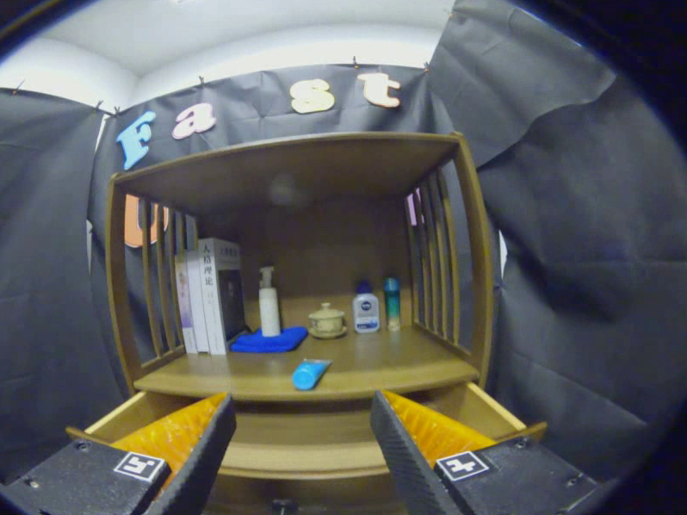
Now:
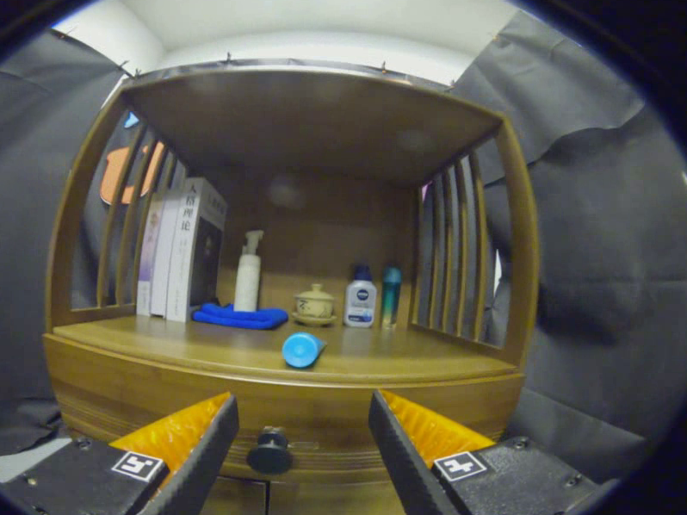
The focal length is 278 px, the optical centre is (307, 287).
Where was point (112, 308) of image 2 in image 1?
[168, 354]
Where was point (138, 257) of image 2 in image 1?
[177, 309]
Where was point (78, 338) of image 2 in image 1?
[151, 388]
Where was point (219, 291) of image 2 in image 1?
[249, 320]
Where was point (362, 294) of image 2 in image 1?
[365, 305]
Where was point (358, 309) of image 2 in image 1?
[364, 318]
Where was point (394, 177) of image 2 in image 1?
[381, 194]
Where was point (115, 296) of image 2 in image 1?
[168, 343]
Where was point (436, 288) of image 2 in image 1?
[427, 295]
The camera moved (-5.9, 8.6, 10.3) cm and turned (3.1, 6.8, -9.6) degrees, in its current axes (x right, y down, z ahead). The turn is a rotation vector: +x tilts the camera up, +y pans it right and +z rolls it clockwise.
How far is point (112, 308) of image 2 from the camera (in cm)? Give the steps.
Match in image 1: (168, 354)
Lens distortion: too large to triangulate
Depth by eye ≈ 34.2 cm
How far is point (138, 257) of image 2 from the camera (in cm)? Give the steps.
Match in image 1: (177, 309)
Lens distortion: too large to triangulate
Depth by eye ≈ 40.7 cm
